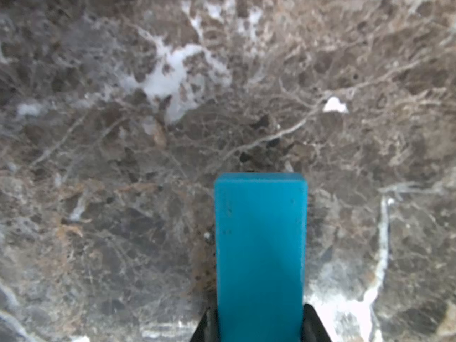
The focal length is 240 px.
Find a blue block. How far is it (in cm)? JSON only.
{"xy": [261, 203], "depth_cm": 7.5}
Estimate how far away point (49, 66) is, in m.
0.091
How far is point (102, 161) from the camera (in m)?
0.095
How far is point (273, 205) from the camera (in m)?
0.075
